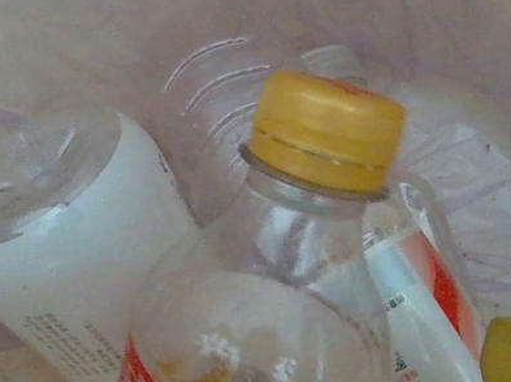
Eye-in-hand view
In the photo, does the orange cap appear to the left of the hand? Answer: no
From the tips of the fingers, how far is it to the white bottle at <48, 225>? No need to be exact. Answer: 2 in
what's the forward distance to the orange cap from the fingertips along the gripper's pointing direction
No need to be exact. Answer: 1 in
